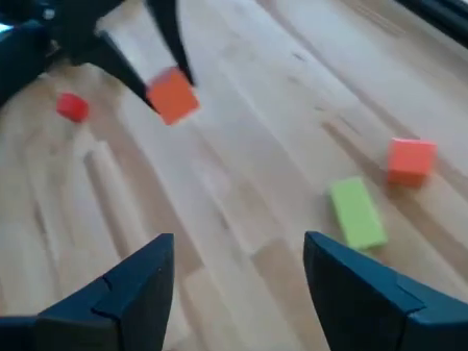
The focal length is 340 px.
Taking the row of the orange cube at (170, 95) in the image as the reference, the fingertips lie below it.
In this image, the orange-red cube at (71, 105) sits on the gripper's left.
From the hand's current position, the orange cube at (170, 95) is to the left.
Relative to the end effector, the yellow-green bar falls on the right.
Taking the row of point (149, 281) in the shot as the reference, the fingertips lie above it.
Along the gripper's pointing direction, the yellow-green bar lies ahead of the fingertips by 16 cm.
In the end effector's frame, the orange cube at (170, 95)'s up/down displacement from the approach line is 3 cm up.
